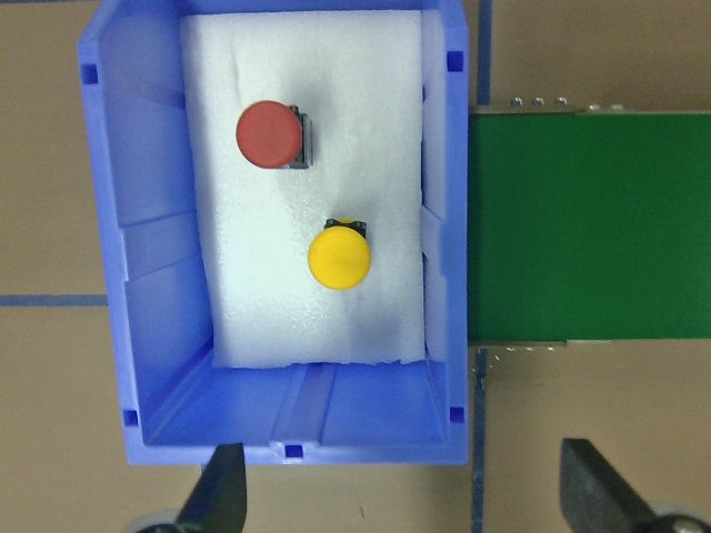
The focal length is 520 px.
(1) Measuring in pixels up from the bottom edge of the photo, is the yellow cap at (339, 254) at a greater height than the white foam?
Solution: no
(2) In top-left-origin pixel coordinates, is the y of the white foam minus the y of the yellow cap at (339, 254) negative or positive?
Solution: negative
